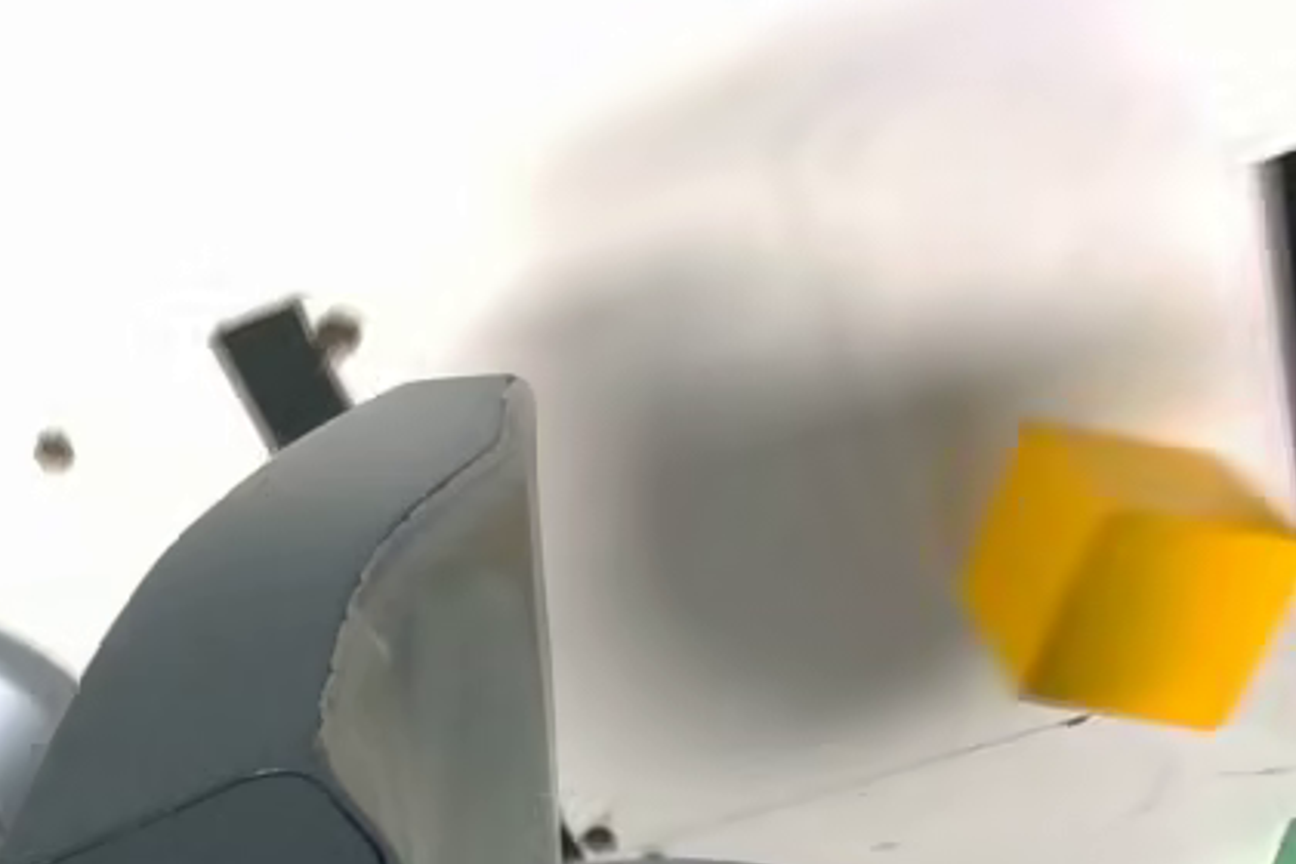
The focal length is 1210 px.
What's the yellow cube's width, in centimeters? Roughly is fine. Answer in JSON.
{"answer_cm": 6}

